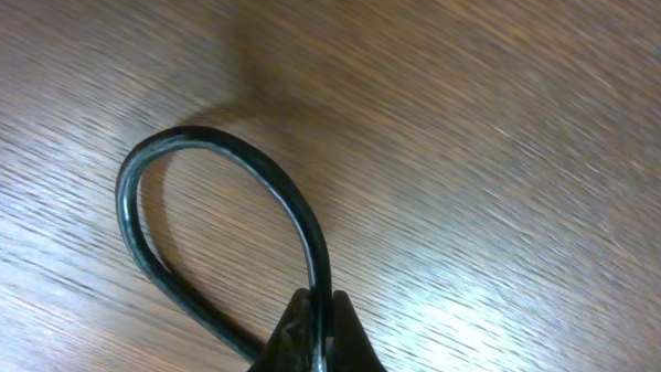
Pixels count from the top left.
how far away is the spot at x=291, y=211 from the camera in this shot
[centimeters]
About 9.4 centimeters.
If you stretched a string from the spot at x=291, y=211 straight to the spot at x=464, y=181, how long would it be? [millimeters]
About 48 millimeters.
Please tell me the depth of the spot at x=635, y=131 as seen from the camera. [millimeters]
About 90 millimeters.
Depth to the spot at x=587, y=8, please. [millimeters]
About 81 millimeters.
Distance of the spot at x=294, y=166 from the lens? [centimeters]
About 10.3 centimeters.
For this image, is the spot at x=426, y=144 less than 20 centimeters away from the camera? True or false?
True.
